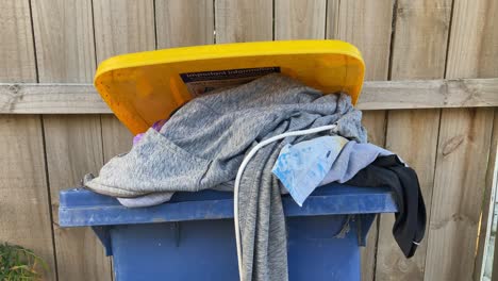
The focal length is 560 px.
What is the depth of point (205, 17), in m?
1.409
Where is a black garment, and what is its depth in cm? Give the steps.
Position in the image: (402, 198)
Endpoints: (378, 158), (419, 242)
Size in pixels = sqrt((419 - 378)**2 + (242 - 158)**2) = 93 px
True size ~ 16.4 cm
Depth = focal length * true size / size in pixels = 560 * 16.4 / 93 = 98.8 cm
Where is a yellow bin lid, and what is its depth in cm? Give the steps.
Position in the image: (219, 68)
Endpoints: (98, 87), (360, 58)
Size in pixels = sqrt((360 - 98)**2 + (87 - 58)**2) = 264 px
True size ~ 52.0 cm
Depth = focal length * true size / size in pixels = 560 * 52.0 / 264 = 110.3 cm
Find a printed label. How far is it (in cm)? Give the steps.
Position in the image: (222, 79)
Endpoints: (185, 84), (279, 69)
Size in pixels = sqrt((279 - 185)**2 + (84 - 69)**2) = 95 px
True size ~ 19.4 cm
Depth = focal length * true size / size in pixels = 560 * 19.4 / 95 = 114.4 cm
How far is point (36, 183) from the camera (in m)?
1.470
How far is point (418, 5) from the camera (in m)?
1.449
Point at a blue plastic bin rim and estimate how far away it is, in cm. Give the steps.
Position in the image: (215, 205)
Endpoints: (59, 212), (394, 202)
Size in pixels = sqrt((394 - 59)**2 + (212 - 202)**2) = 335 px
True size ~ 58.9 cm
Depth = focal length * true size / size in pixels = 560 * 58.9 / 335 = 98.5 cm
